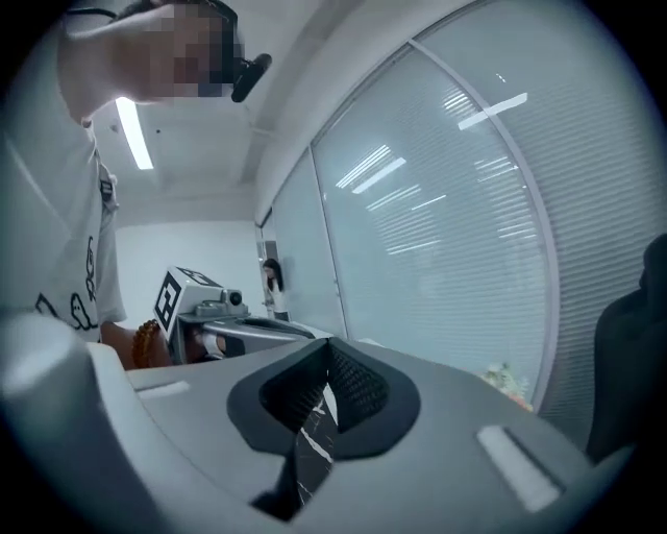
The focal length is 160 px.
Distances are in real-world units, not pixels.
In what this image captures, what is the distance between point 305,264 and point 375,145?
3.527 feet

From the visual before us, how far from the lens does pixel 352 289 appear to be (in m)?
0.99

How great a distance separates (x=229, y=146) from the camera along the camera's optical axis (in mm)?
1940

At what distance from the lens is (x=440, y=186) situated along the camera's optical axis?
1.710 feet

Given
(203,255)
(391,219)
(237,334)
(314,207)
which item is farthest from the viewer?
(203,255)

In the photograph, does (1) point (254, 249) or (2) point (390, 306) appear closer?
(2) point (390, 306)

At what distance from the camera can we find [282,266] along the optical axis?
6.284ft

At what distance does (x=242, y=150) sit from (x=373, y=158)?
91.05 inches

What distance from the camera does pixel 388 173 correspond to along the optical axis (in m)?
0.70

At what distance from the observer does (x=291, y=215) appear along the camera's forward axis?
5.228ft

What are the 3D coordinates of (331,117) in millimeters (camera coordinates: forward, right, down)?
(923, -4, -1092)

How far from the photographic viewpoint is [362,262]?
90.8 centimetres

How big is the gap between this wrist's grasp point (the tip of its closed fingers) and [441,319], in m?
0.69

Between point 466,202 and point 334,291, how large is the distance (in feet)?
3.06

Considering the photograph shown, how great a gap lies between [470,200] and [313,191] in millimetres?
1085

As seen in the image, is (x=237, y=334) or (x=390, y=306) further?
(x=390, y=306)

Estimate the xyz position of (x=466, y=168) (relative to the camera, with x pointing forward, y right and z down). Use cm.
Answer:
(42.4, 49.6, -35.3)

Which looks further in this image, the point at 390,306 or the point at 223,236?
the point at 223,236

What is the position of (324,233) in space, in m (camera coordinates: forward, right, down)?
(1.142, -0.057, -0.226)

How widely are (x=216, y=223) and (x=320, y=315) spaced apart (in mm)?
2497

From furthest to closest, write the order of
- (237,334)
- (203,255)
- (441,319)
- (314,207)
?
(203,255) → (314,207) → (441,319) → (237,334)

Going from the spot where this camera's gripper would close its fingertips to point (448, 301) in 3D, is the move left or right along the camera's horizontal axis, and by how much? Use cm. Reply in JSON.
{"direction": "right", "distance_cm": 48.1}

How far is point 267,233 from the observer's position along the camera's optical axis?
2.43 m

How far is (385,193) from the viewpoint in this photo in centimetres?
73.4

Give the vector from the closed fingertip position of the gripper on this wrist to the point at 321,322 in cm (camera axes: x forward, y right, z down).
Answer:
(121.2, -8.8, 46.1)

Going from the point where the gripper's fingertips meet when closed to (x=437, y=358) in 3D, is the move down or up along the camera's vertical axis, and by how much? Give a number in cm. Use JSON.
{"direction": "down", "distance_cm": 38.5}

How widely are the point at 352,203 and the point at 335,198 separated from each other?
0.18 metres
